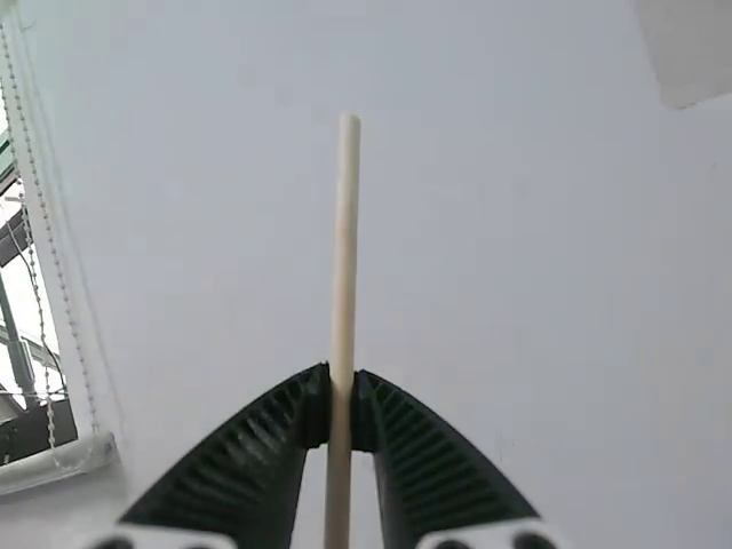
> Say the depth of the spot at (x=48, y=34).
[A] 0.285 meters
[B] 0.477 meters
[B]
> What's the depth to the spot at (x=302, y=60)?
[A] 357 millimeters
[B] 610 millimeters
[A]
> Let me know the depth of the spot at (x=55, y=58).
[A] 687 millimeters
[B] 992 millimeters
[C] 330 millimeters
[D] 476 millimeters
[D]
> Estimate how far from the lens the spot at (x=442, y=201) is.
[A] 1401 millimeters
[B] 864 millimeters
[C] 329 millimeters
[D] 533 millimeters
[C]
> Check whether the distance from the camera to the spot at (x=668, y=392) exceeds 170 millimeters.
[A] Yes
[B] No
[A]
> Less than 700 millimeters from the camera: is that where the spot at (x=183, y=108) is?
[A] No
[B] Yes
[B]
